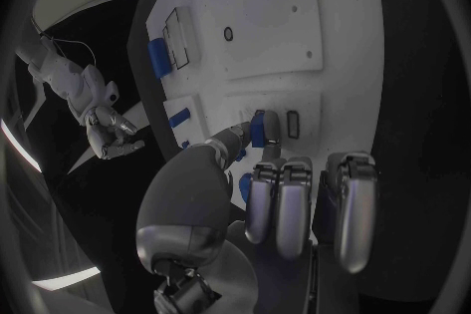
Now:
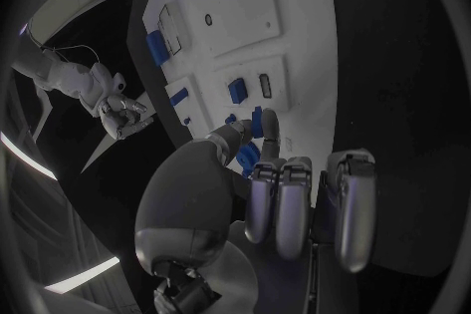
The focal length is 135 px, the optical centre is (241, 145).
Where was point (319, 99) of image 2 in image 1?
[351, 146]
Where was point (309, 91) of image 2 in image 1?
[342, 136]
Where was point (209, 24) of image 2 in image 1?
[228, 39]
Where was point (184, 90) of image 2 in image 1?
[186, 110]
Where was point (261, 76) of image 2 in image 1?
[289, 112]
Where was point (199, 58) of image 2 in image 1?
[209, 77]
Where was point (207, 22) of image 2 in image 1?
[226, 36]
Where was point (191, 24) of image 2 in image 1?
[204, 36]
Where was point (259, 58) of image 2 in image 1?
[289, 91]
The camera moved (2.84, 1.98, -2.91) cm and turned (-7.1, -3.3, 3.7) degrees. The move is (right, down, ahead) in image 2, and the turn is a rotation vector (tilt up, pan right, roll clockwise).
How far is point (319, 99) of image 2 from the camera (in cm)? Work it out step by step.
Same point in image 1: (351, 146)
Lens distortion: too large to triangulate
Estimated depth ≈ 12.4 cm
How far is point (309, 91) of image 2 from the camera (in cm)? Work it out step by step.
Same point in image 1: (342, 136)
Lens distortion: too large to triangulate
Estimated depth ≈ 12.7 cm
